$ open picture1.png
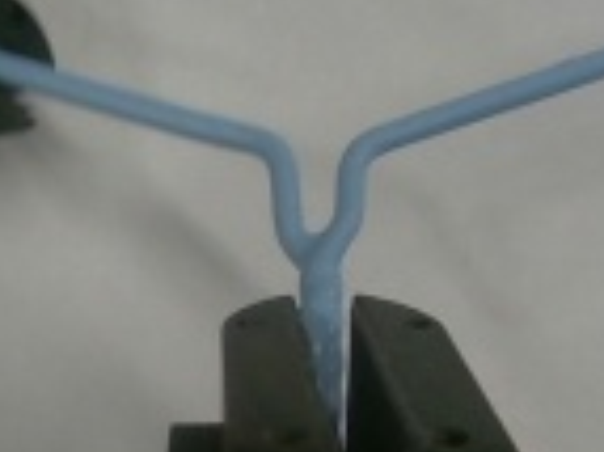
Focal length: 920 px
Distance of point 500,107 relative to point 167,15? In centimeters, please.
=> 6.7 centimetres.
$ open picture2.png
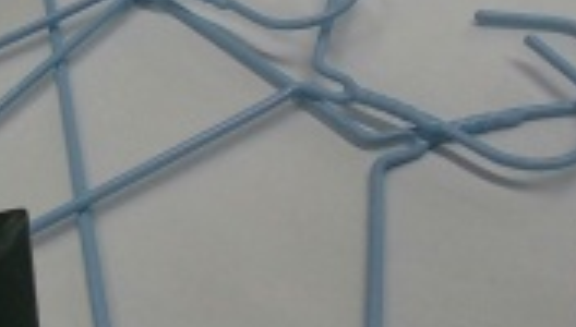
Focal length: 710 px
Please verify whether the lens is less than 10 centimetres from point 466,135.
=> No.
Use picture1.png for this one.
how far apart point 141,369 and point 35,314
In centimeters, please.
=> 2.3 centimetres.
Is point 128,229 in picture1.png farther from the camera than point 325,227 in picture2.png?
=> No.
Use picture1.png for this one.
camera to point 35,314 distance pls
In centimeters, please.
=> 16.8 centimetres.
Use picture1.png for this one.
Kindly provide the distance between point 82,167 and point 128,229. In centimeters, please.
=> 1.5 centimetres.
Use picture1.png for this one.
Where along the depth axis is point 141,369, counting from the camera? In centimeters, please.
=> 16.7 centimetres.
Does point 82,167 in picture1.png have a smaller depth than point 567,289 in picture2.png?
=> Yes.
